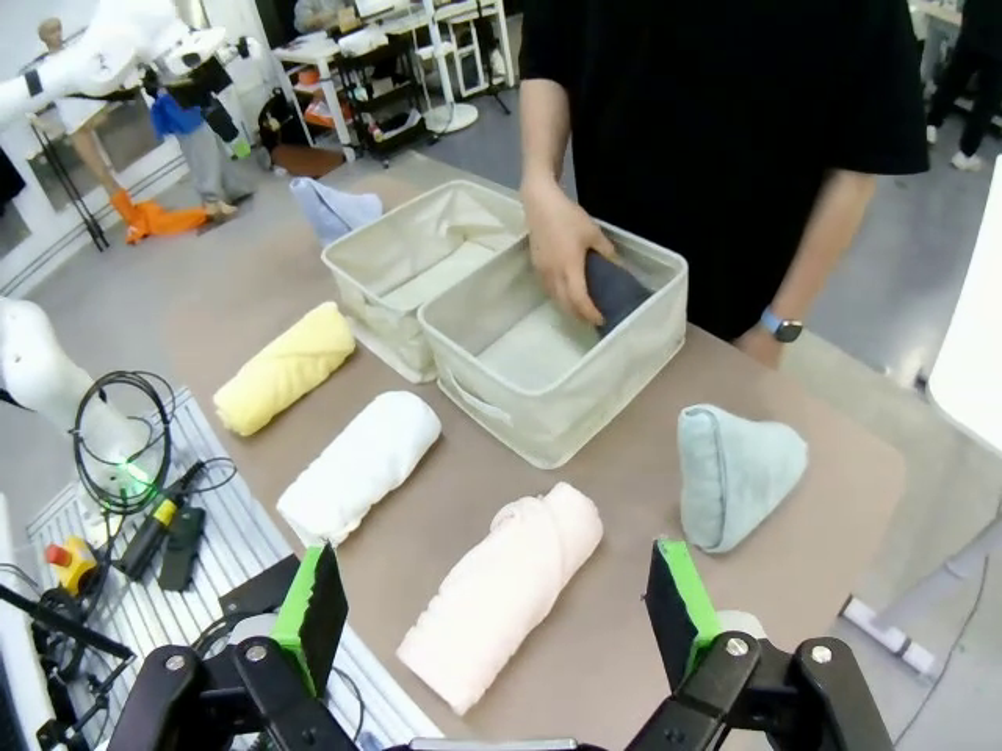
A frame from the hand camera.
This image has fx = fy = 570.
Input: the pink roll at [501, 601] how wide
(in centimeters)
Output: around 9.9 cm
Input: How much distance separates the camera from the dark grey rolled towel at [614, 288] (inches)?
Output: around 27.0 in
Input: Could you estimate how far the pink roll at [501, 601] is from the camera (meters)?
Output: around 0.495 m
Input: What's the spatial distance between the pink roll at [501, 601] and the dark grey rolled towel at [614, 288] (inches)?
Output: around 15.6 in
